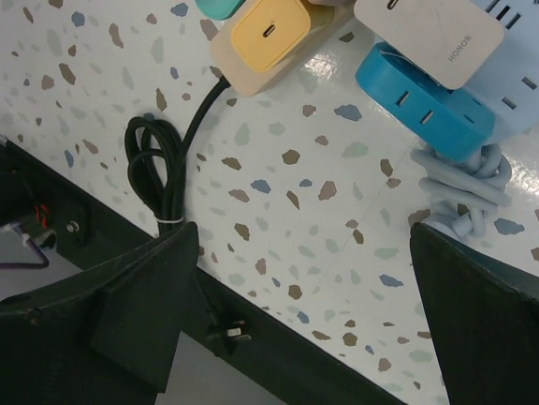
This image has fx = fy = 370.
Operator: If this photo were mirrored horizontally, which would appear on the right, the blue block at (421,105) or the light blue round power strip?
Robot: the blue block
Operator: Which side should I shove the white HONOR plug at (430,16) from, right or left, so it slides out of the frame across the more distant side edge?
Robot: right
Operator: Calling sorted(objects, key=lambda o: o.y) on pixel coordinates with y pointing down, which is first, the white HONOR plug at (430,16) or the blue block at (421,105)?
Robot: the white HONOR plug
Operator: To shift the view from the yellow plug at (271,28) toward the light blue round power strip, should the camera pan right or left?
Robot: right
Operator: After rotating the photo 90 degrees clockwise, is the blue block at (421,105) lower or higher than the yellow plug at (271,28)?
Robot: lower
